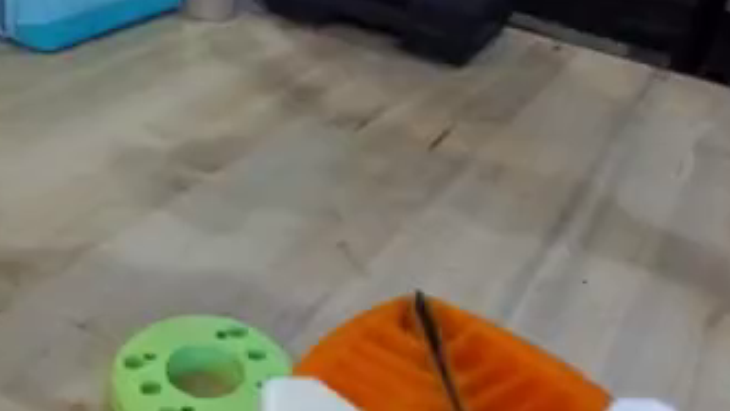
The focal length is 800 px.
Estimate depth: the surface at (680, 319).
Maybe 21 inches.
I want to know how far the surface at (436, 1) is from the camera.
About 33 inches.
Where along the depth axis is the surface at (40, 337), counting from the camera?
About 16 inches from the camera.
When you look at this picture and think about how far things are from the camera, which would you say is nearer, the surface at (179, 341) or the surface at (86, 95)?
I'd say the surface at (179, 341).
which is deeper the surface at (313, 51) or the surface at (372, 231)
The more distant is the surface at (313, 51).
